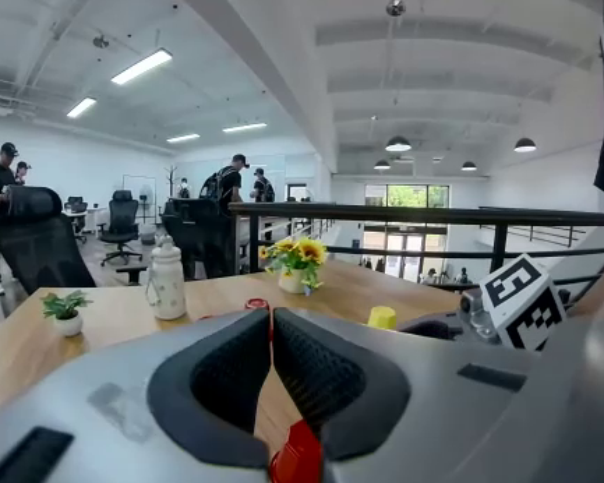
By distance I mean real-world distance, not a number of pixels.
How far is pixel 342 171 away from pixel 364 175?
2.146 feet

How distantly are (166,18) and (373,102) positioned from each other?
4.508 m

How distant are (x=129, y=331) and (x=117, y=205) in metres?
3.422

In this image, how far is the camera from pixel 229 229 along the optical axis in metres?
1.362

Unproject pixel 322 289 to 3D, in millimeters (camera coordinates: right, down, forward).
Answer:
(69, 157, 698)

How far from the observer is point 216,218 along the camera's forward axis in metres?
1.290

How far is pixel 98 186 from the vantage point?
3592mm

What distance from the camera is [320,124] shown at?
3.449 metres

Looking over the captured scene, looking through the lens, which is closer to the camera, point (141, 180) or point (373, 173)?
point (141, 180)

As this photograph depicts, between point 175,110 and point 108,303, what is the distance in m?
5.912

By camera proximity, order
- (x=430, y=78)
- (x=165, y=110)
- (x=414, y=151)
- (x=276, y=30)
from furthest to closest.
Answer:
(x=414, y=151)
(x=165, y=110)
(x=430, y=78)
(x=276, y=30)

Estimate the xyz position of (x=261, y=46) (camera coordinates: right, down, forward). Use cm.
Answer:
(-23.9, -136.4, 109.0)

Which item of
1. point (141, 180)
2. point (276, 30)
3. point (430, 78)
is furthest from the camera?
point (141, 180)

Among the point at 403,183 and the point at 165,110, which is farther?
the point at 403,183

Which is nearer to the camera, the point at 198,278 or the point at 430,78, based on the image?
the point at 198,278

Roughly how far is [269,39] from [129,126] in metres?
5.483

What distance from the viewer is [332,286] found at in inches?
28.52

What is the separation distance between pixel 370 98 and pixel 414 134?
7.059 feet

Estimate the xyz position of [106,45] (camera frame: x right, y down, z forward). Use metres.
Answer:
(-2.087, -2.099, 1.077)

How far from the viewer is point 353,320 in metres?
0.518

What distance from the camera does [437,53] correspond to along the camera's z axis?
2.558 metres

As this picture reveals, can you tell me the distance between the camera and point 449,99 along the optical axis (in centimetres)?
377.4

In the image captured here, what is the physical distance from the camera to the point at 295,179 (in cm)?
541.3
